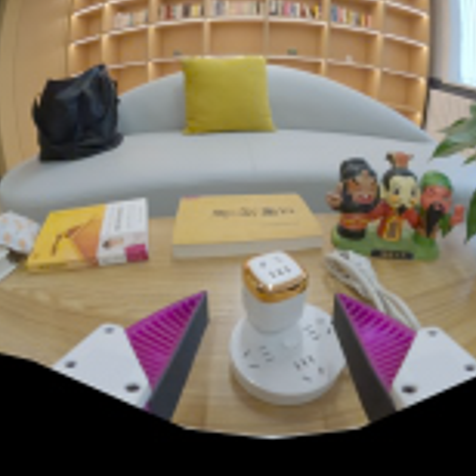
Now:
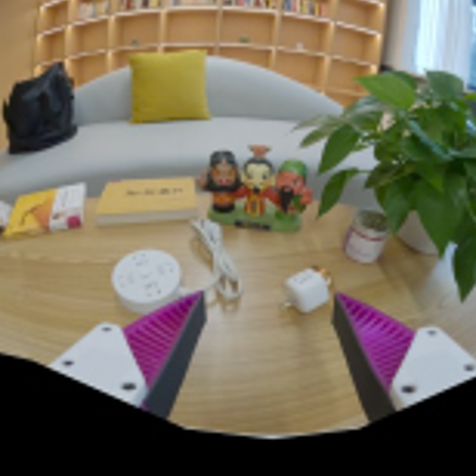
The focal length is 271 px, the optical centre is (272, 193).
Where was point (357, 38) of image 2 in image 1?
[403, 50]
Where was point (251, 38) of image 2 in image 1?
[300, 50]
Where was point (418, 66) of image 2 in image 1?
[464, 78]
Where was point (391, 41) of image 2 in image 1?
[437, 53]
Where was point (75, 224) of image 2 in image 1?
[139, 256]
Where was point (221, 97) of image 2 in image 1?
[284, 107]
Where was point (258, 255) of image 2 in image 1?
[412, 292]
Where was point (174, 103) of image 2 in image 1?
[235, 112]
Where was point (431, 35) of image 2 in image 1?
[474, 45]
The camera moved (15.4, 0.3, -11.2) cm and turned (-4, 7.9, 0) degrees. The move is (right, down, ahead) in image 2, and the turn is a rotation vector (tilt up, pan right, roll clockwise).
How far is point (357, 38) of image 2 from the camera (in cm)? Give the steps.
Match in image 1: (403, 50)
Lens distortion: too large to triangulate
Depth: about 258.4 cm
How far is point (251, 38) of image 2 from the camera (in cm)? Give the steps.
Match in image 1: (300, 50)
Lens distortion: too large to triangulate
Depth: about 239.3 cm
